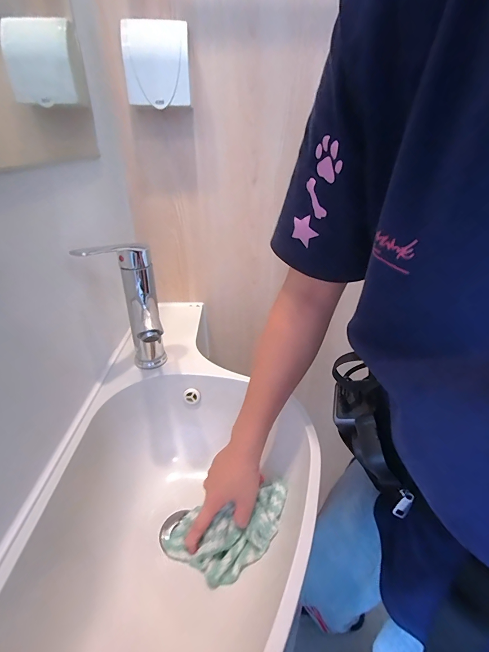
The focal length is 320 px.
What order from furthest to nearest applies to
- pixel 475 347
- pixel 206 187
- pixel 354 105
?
pixel 206 187 > pixel 354 105 > pixel 475 347

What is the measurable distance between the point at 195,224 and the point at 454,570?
60.7 cm

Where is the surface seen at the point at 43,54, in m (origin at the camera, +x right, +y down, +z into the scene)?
(-0.298, -0.402, 0.475)

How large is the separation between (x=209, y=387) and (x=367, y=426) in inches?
10.81

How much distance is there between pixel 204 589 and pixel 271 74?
738mm

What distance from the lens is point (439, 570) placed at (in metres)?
0.27

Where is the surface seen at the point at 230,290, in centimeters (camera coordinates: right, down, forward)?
(-3.0, -7.9, 70.5)

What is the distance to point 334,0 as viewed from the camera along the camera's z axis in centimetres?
47.7

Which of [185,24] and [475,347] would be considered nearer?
[475,347]

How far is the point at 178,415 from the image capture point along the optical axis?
0.50 m

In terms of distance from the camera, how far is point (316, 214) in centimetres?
26.9

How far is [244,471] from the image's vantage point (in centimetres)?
38.5

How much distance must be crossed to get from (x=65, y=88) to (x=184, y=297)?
0.40m

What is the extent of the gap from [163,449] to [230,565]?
0.584 feet

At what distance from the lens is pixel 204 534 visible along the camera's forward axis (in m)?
0.40

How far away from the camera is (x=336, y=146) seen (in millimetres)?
227

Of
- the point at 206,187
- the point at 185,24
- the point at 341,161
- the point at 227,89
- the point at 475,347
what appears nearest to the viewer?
the point at 475,347

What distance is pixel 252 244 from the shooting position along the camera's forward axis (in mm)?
646

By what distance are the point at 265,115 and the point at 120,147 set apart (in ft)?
0.83

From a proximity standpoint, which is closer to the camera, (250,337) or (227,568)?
(227,568)

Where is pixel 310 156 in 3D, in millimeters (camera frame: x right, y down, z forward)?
(52, -135, 256)

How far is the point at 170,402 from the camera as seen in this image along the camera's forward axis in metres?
0.50

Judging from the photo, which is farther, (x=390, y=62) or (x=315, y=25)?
(x=315, y=25)
